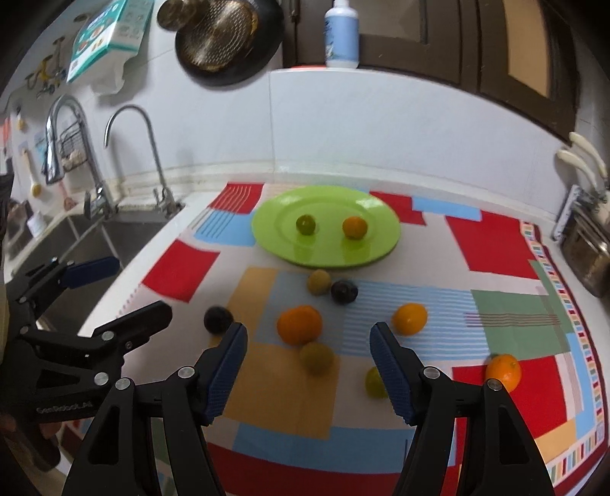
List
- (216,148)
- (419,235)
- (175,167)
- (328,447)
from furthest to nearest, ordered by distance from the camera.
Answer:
(175,167) > (216,148) > (419,235) > (328,447)

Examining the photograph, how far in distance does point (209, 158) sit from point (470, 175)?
544mm

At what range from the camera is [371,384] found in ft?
0.530

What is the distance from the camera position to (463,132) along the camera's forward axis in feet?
1.018

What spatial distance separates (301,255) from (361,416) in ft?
0.622

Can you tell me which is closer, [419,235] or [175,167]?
[419,235]

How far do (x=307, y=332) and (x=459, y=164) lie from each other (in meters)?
0.415

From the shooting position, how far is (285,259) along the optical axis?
0.980ft

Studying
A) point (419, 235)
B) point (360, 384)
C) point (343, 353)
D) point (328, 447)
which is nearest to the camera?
point (328, 447)

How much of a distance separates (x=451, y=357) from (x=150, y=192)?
0.704m

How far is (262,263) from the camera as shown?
0.295m

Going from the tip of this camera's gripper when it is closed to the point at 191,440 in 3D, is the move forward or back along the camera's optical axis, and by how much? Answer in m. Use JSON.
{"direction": "back", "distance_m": 0.086}

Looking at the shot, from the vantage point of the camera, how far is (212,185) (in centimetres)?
46.9

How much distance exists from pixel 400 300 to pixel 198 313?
22.3 cm

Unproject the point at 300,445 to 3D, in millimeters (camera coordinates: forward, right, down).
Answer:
(139, -6, 139)

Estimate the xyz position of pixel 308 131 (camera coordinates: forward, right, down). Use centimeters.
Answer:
(38.0, 0.0, -23.7)

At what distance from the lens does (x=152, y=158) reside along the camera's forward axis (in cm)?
45.6

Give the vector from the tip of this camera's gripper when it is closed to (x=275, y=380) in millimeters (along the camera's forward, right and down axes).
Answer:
(53, -30, 64)

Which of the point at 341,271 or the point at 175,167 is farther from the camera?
the point at 175,167

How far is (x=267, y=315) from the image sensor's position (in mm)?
234

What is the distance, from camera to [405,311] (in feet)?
0.668

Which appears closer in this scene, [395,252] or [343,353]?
[343,353]

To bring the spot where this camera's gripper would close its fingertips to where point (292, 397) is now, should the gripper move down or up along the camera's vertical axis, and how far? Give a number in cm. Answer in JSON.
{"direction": "down", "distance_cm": 7.5}

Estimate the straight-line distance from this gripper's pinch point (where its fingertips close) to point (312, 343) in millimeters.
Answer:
64

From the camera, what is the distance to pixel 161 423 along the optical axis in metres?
0.139

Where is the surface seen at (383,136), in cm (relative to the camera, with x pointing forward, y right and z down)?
(36.0, 13.3, -22.3)

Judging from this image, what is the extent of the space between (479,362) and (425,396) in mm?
184
